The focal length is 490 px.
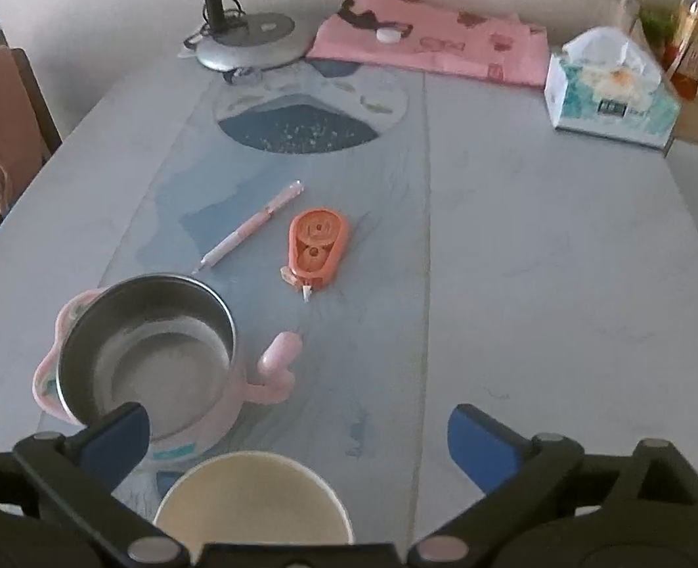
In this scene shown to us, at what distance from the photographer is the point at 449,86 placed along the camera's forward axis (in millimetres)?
599

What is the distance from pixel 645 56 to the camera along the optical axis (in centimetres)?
48.1

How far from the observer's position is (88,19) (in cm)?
80.3

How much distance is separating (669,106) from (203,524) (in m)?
0.630

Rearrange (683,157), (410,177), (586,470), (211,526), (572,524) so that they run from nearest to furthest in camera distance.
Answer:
(572,524) → (586,470) → (211,526) → (410,177) → (683,157)

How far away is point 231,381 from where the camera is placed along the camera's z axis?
0.270 meters

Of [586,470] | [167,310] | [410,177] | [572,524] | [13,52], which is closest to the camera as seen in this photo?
[572,524]

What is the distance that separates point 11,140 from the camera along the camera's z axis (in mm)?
827

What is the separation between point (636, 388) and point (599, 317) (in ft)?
0.228

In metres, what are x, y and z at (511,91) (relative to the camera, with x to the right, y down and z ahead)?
(0.221, -0.256, 0.594)

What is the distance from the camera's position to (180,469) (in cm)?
30.5

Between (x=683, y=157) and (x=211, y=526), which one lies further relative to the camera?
(x=683, y=157)

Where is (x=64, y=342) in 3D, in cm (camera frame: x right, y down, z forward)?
(-18.8, 3.8, 28.3)

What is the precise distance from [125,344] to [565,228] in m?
0.400

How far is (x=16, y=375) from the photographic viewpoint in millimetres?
346

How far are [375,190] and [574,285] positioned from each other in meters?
0.209

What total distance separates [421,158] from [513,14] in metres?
0.465

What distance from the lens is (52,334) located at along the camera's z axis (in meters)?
0.372

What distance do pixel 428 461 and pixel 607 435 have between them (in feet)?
0.462

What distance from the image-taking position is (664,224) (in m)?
0.448

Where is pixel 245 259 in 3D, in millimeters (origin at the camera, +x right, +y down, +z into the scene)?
(-90, -22, 420)

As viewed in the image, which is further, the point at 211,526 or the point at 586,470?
the point at 211,526

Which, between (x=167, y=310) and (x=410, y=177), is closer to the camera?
(x=167, y=310)
